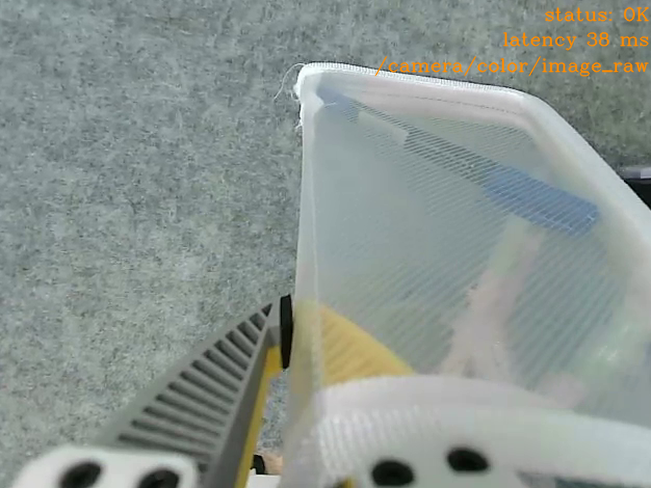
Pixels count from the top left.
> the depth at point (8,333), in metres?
0.187
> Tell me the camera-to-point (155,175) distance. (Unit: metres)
0.206
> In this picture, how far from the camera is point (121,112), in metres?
0.206
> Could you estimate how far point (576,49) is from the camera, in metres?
0.207
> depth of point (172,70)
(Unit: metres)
0.203
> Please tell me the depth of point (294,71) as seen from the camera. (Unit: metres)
0.205
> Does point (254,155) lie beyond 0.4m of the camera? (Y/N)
N
